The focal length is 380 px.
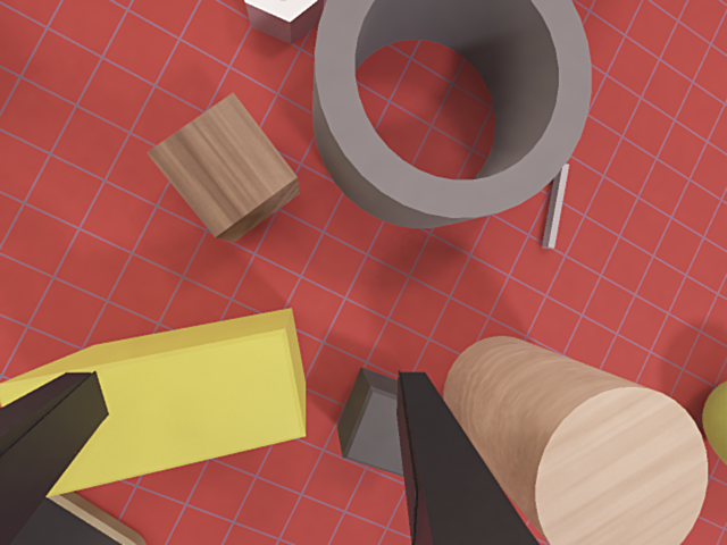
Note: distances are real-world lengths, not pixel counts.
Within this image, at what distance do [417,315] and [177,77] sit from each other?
0.152 meters

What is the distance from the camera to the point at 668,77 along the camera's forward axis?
0.201 m

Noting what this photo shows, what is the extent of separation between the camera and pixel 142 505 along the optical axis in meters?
0.170

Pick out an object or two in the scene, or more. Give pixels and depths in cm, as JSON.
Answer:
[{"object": "cube", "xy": [226, 169], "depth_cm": 13.5}, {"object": "cylinder", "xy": [579, 445], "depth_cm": 11.4}, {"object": "block", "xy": [184, 396], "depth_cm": 11.8}]

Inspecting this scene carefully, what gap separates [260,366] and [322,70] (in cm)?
10.0

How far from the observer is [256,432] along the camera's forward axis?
12.2 centimetres

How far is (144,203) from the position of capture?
0.165 m

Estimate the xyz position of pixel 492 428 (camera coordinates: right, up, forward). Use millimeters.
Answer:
(48, -58, 140)

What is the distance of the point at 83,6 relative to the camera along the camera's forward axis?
159 millimetres

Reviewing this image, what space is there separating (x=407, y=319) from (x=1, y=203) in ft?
0.592

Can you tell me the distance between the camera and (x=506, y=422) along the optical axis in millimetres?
134

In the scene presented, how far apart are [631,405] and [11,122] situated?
25.2cm

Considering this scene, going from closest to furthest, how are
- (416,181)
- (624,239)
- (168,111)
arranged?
(416,181), (168,111), (624,239)

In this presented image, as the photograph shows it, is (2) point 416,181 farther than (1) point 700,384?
No

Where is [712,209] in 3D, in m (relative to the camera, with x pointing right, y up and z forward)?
(0.191, 0.034, 0.208)

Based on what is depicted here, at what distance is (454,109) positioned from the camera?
0.184 m

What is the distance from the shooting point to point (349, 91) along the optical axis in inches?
5.08

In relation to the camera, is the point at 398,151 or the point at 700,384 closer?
the point at 398,151
